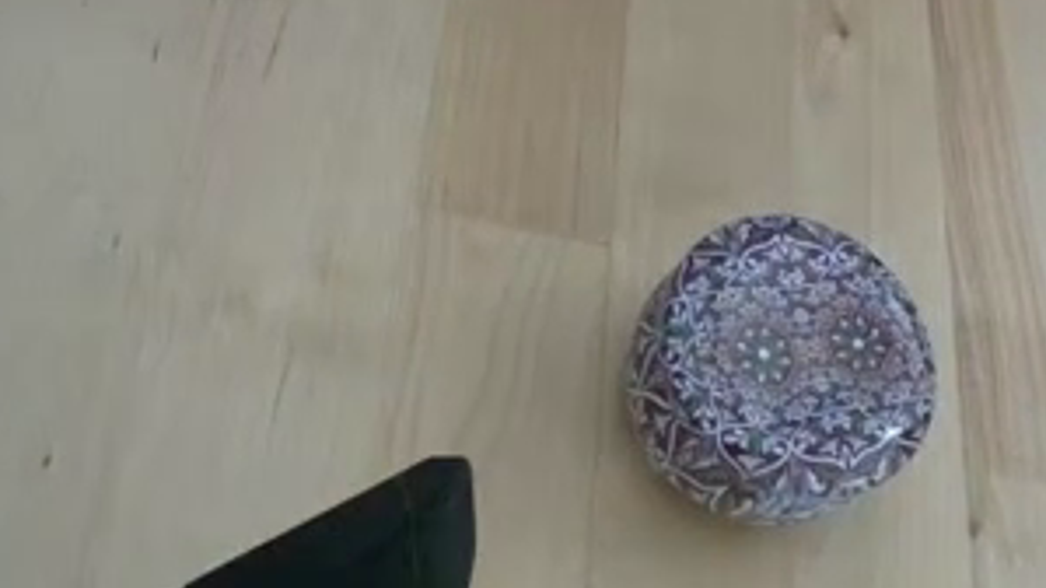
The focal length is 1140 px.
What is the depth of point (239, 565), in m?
0.080
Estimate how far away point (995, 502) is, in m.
0.286
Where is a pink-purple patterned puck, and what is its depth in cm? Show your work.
Location: (778, 365)
Opposite edges: (639, 437), (908, 302)
Apparent span = √((908 − 639)² + (437 − 302)²) = 301 px
Physical span ≈ 6.5 cm
Distance from the camera = focal length × physical span ÷ apparent span = 1140 × 6.5 ÷ 301 = 24.6 cm
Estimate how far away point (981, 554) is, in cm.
27.8
